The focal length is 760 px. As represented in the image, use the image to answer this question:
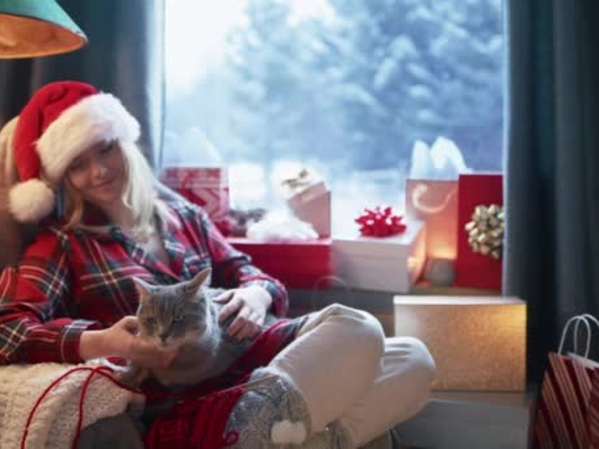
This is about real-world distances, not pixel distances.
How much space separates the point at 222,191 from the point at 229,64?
452 mm

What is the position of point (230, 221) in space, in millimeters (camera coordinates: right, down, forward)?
(-210, -10, 2307)

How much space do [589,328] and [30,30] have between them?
58.3 inches

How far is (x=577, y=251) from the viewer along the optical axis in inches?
74.0

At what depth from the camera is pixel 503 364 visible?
1882 mm

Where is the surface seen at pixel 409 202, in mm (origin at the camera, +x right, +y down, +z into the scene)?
(322, -64, 2228)

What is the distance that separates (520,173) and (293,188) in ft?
2.19

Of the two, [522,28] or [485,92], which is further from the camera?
[485,92]

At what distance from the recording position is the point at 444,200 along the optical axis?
2.19 meters

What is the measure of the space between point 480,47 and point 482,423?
1.11m

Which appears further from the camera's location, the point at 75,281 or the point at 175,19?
the point at 175,19

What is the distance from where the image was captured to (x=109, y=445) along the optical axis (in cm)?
139

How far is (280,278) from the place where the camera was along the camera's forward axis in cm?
218

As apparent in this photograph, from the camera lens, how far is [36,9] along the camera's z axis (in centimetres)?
142

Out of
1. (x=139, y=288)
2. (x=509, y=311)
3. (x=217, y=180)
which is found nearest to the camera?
(x=139, y=288)

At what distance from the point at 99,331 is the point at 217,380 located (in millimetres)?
276

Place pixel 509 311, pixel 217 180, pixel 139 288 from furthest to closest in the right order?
pixel 217 180
pixel 509 311
pixel 139 288

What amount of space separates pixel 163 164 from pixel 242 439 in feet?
3.76

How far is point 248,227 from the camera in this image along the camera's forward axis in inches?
89.1

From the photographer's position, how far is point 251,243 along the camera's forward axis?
2.16 metres

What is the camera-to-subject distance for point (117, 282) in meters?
1.69

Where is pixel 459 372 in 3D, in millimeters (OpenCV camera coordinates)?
(399, 369, 1894)

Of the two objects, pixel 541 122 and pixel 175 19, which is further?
pixel 175 19
